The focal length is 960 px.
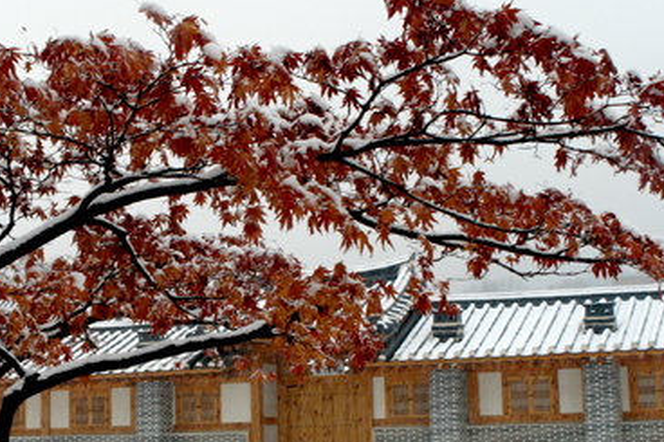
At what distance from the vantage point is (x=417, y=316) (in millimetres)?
19980

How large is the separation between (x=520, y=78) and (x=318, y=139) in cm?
109

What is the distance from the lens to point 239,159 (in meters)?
4.45

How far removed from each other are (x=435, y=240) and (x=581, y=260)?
31.7 inches

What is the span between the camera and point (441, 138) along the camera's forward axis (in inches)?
202

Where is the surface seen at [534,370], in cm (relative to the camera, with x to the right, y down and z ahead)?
(376, 280, 1823)

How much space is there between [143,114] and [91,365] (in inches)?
62.8

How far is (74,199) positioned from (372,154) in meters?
2.28

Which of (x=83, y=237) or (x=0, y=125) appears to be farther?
(x=83, y=237)

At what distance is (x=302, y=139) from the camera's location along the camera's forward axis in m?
4.93

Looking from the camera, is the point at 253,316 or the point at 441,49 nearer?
the point at 441,49

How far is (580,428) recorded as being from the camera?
58.6ft

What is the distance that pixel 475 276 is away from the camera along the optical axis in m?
5.86

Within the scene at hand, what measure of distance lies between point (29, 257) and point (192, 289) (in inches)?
51.5

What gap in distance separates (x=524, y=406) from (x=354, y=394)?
338cm

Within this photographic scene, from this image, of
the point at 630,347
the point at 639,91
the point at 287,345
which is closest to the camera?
the point at 639,91

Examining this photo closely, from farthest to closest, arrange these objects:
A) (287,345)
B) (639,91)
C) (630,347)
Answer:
(630,347) > (287,345) > (639,91)

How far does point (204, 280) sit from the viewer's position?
276 inches

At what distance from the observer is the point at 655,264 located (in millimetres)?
5652

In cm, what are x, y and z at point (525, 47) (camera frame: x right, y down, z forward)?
(95, -85, 495)

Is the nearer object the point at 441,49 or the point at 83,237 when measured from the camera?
the point at 441,49

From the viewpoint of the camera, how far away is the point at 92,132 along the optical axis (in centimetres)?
513

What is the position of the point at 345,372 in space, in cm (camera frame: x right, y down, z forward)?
(27, 307, 1943)
